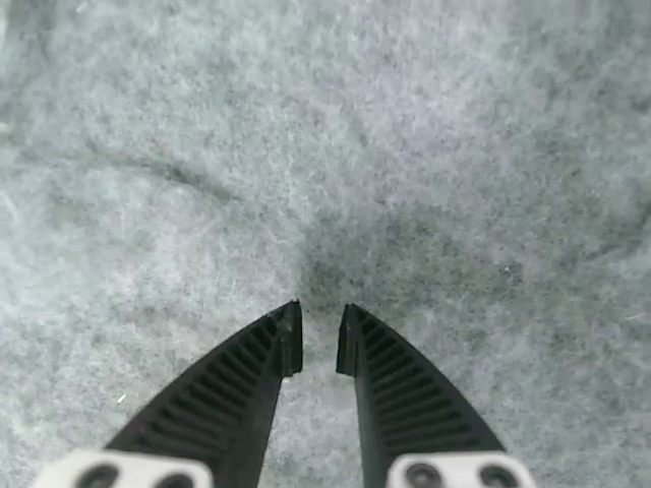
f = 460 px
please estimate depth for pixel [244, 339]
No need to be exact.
about 4 in
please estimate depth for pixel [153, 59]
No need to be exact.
about 5 in
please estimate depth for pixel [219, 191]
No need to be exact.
about 5 in
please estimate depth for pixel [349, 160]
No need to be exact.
about 5 in
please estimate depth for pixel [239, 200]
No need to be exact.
about 5 in
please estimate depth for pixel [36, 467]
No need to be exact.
about 6 in
